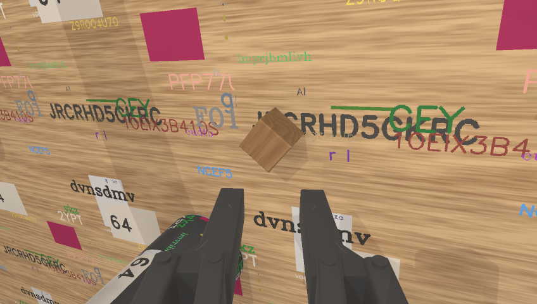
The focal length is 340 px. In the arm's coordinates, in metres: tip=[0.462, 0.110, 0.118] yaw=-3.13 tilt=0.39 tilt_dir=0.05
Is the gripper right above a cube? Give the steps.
Cube: at (271, 139)
Where the gripper would land: (313, 147)
Gap right in the picture: about -0.017 m
Gap up in the picture: about 0.011 m
Picture right, in the arm's axes = (cos(yaw), sin(yaw)) = (cos(-3.13), sin(-3.13)) = (-1.000, -0.012)
Picture up, in the arm's axes = (-sin(yaw), cos(yaw)) = (0.012, -1.000)
Move = gap right * picture right + gap up * picture up = -0.017 * (-1.000, -0.012) + 0.011 * (0.012, -1.000) = (0.017, -0.011) m
New position = tip + move = (0.462, 0.110) + (0.017, -0.011) = (0.479, 0.099) m
Distance to move = sqrt(0.017^2 + (-0.011)^2) = 0.02025 m
Lined up (within 0.02 m)? 0.02025 >= 0.02, so no
